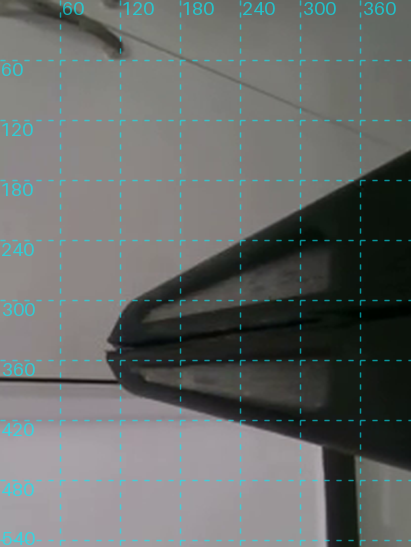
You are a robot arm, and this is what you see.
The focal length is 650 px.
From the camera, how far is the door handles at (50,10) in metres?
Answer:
0.483 meters
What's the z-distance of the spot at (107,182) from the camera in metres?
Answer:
0.495 meters
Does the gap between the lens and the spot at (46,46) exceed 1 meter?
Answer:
no
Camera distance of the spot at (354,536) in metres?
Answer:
1.003 meters
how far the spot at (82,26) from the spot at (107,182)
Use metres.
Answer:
0.113 meters
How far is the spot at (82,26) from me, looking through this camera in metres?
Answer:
0.502 meters
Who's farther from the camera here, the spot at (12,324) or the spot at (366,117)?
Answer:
the spot at (366,117)
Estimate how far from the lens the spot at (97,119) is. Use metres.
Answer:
0.506 meters
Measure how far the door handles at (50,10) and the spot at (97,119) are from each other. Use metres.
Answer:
0.077 meters
